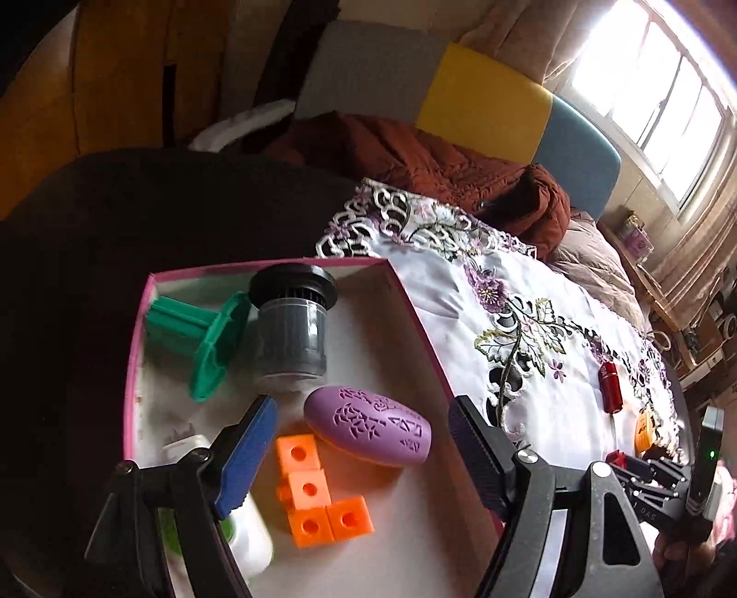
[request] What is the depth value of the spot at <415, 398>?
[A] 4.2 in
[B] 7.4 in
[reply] [B] 7.4 in
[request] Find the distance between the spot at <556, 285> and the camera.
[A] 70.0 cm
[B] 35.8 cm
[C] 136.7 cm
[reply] [B] 35.8 cm
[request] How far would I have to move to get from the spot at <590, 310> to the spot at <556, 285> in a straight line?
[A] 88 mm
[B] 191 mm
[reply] [A] 88 mm
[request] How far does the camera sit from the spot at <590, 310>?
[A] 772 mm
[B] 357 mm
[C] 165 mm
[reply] [B] 357 mm
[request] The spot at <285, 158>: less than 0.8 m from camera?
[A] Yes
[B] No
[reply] [A] Yes
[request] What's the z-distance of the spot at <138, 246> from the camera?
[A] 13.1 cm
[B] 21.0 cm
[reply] [B] 21.0 cm
